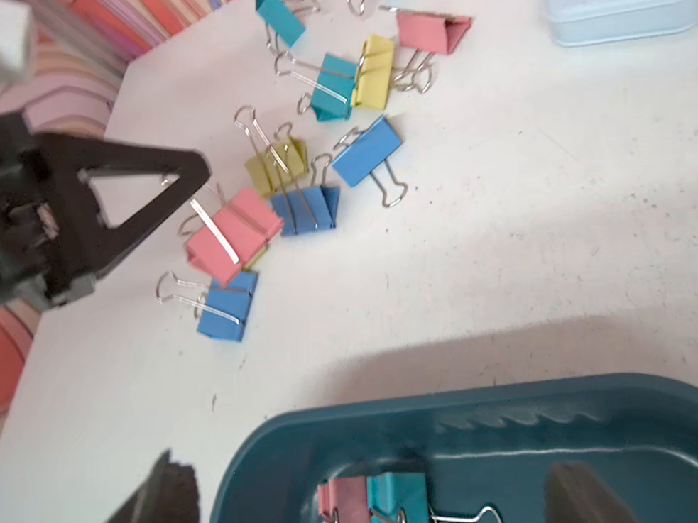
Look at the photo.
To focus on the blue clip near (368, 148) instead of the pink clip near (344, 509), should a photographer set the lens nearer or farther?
Farther.
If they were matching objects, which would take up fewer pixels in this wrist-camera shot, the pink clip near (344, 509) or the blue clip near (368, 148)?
The blue clip.
